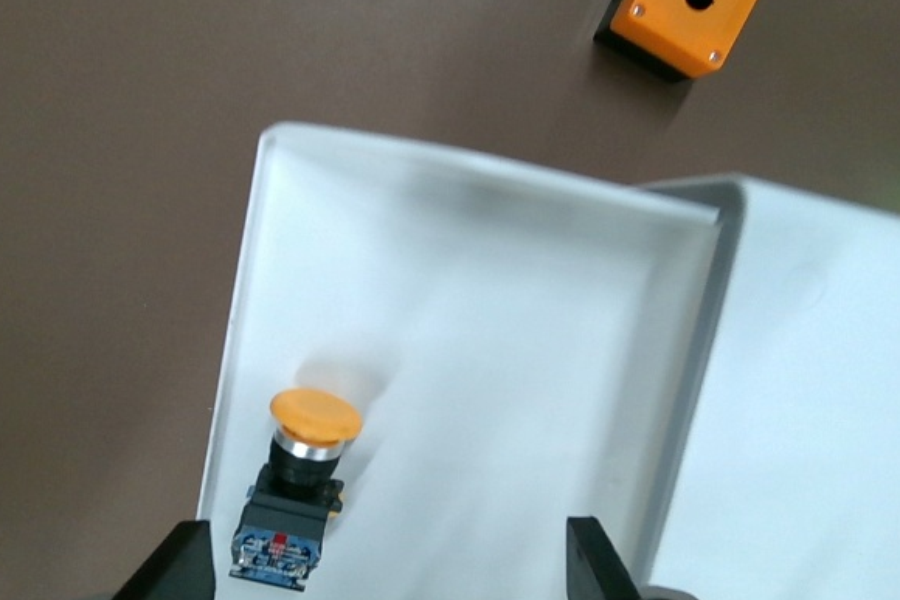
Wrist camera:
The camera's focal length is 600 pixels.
In standard pixel coordinates, does the cube located at (x=683, y=5) have a larger x-coordinate than the button located at (x=297, y=481)? Answer in JSON. Answer: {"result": "yes"}
To set a cup at the far right of the pair in the image, next to which object should it go, the cube located at (x=683, y=5) or the button located at (x=297, y=481)? Answer in JSON. Answer: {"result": "the cube"}
